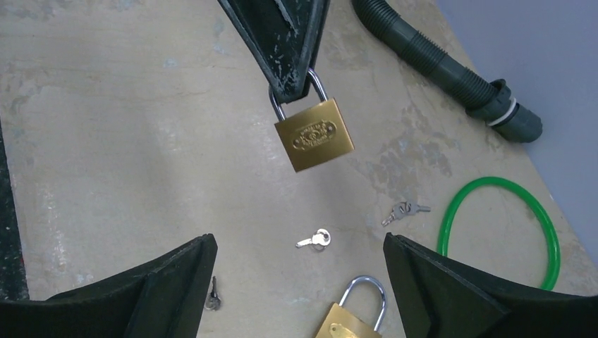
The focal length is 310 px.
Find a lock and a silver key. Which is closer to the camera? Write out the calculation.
Lock: pixel (312, 132), depth: about 16.8 cm
Silver key: pixel (320, 239), depth: about 36.9 cm
Depths: 16.8 < 36.9
Closer: lock
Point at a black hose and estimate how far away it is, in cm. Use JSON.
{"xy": [484, 98], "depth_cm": 48.4}
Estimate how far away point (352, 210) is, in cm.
39.7
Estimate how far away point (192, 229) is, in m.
0.335
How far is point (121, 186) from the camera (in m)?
0.329
